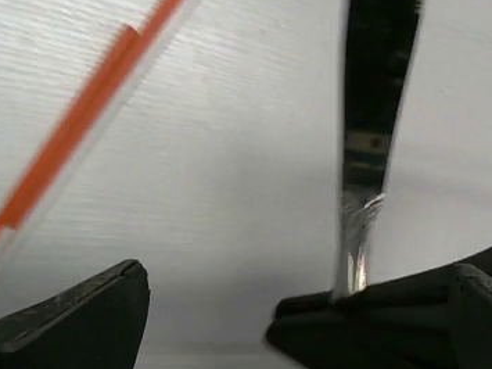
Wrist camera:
How far are the tips of the gripper jaws from the orange stick near (126,49)?
a) 38.1 cm
b) 18.8 cm
c) 9.2 cm

b

